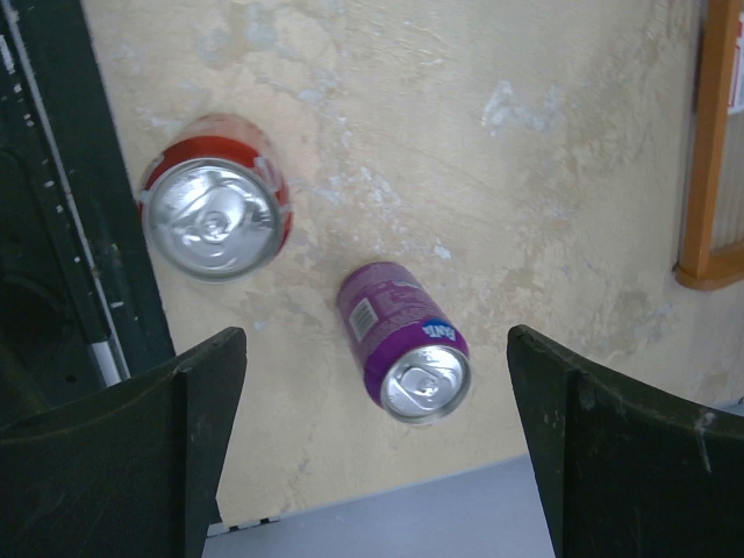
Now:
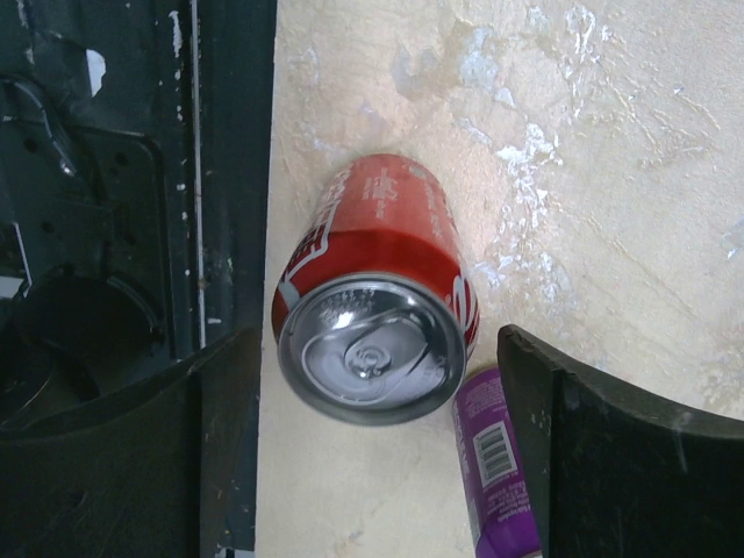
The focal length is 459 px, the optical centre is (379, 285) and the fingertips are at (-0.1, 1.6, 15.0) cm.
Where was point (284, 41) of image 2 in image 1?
[101, 44]
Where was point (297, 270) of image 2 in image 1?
[147, 181]
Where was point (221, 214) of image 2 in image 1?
[94, 206]
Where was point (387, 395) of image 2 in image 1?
[237, 256]
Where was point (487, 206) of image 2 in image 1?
[305, 140]
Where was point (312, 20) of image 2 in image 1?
[119, 23]
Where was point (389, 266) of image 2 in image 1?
[204, 154]
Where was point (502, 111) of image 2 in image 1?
[290, 63]
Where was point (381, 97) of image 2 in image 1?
[194, 72]
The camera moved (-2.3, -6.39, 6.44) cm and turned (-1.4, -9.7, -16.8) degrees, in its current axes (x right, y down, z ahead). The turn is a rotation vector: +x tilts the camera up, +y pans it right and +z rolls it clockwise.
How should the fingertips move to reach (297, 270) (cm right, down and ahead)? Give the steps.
Same point in image 1: (147, 181)
Lens distortion: small
With the camera's turn undone = (147, 181) rotated by (1.4, 9.7, 16.8) degrees = (274, 127)
Parallax in y = 127 - 270 = -143 px
Pixels from centre = 127 - 285 = -158 px
Depth = (focal length · move down - pixels from centre · move ahead) / parallax = (459 · (-6.39) - (-158) · 6.44) / (-143) = (-2933.01 - (-1017.52)) / (-143) = -1915.49 / (-143) = 13.4 cm
Right of the camera = (x - centre x) · depth / focal length = (297 - 379) · 13.4 / 459 = -2.4 cm
Down from the camera = (y - centre y) · depth / focal length = (270 - 285) · 13.4 / 459 = -0.4 cm
From the fingertips = (right, down, depth) - fingertips = (-2.4, -0.4, 13.4) - (-0.1, 1.6, 15.0) = (-2.3, -2.0, -1.6) cm
If I closed now, would that point be between the fingertips? no
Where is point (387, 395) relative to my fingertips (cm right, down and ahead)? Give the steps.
Same point in image 1: (237, 256)
Lens distortion: small
With the camera's turn undone = (237, 256) rotated by (1.4, 9.7, 16.8) degrees = (333, 219)
Parallax in y = 219 - 395 = -176 px
Pixels from centre = 219 - 285 = -66 px
Depth = (focal length · move down - pixels from centre · move ahead) / parallax = (459 · (-6.39) - (-66) · 6.44) / (-176) = (-2933.01 - (-425.04)) / (-176) = -2507.97 / (-176) = 14.2 cm
Right of the camera = (x - centre x) · depth / focal length = (387 - 379) · 14.2 / 459 = 0.2 cm
Down from the camera = (y - centre y) · depth / focal length = (395 - 285) · 14.2 / 459 = 3.4 cm
From the fingertips = (right, down, depth) - fingertips = (0.2, 3.4, 14.2) - (-0.1, 1.6, 15.0) = (0.3, 1.8, -0.8) cm
If I closed now, would that point be between the fingertips? yes
